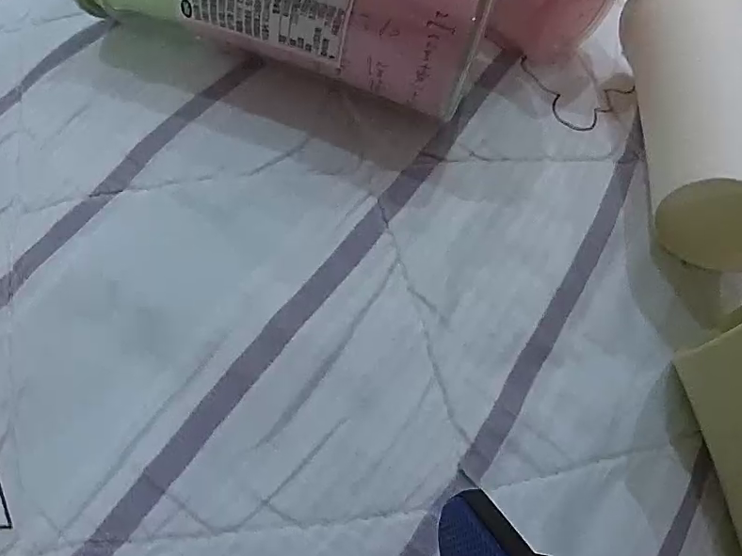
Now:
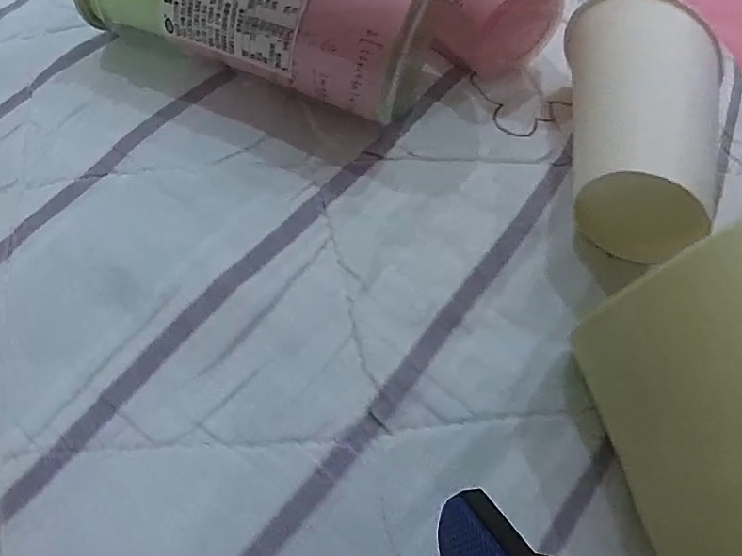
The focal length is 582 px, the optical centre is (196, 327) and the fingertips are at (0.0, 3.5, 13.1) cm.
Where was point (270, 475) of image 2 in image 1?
out of view
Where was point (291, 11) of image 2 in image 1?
out of view
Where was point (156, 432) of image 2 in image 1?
[215, 516]
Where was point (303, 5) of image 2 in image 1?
out of view
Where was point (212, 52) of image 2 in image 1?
[239, 38]
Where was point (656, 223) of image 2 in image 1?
out of view
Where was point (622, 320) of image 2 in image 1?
out of view
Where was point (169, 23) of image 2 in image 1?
[187, 4]
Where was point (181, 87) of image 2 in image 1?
[199, 82]
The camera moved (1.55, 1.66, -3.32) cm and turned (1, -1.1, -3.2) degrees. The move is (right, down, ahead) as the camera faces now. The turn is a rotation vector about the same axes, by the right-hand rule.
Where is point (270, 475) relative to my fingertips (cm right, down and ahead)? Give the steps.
In image 1: out of view, so can't triangulate
Estimated depth ≈ 15.4 cm
Right of the camera = (x - centre x) · depth / focal length = (270 - 196) · 15.4 / 582 = 2.0 cm
Down from the camera = (y - centre y) · depth / focal length = (475 - 327) · 15.4 / 582 = 3.9 cm
Offset = (right, down, depth) - fingertips = (2.0, 3.9, 15.4) - (0.0, 3.5, 13.1) = (2.0, 0.4, 2.3) cm
Between the fingers? no
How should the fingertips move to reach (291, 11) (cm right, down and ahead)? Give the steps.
In image 1: out of view, so can't triangulate
Estimated depth ≈ 16.6 cm
Right of the camera ≈ 3.1 cm
Down from the camera ≈ -10.2 cm
Offset = (right, down, depth) - fingertips = (3.1, -10.2, 16.6) - (0.0, 3.5, 13.1) = (3.1, -13.7, 3.5) cm
Between the fingers? no
